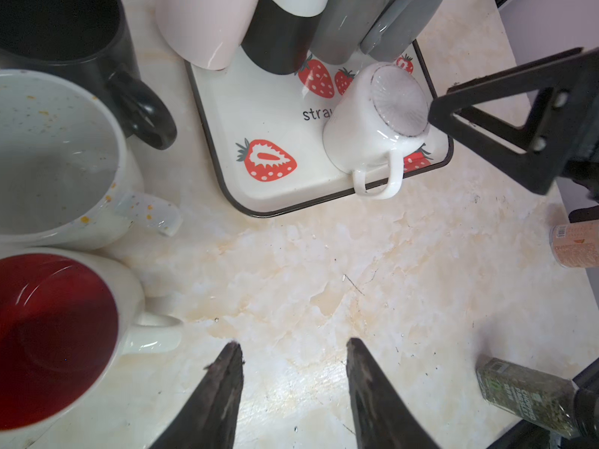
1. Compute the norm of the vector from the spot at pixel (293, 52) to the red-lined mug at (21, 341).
13.2 inches
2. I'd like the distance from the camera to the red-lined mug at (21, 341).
6.8 inches
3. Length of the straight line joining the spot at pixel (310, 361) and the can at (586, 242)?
19.7 inches
